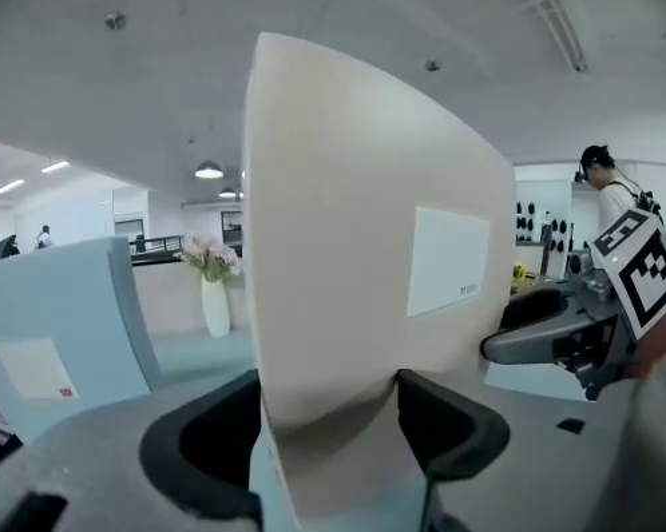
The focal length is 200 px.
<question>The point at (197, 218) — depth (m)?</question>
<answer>6.017 metres.</answer>
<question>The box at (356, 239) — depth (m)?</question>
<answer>0.065 metres.</answer>
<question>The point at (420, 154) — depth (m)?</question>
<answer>0.073 metres.</answer>
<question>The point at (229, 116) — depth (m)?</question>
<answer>3.021 metres.</answer>
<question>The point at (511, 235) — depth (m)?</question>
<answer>0.126 metres.</answer>
